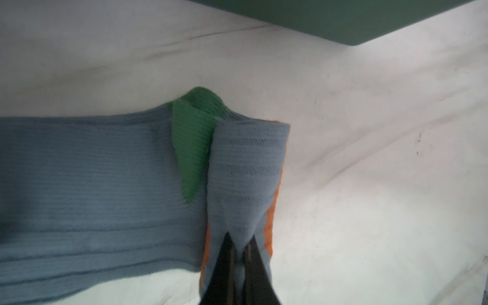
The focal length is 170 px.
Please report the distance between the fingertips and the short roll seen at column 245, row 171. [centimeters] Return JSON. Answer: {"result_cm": 4.1}
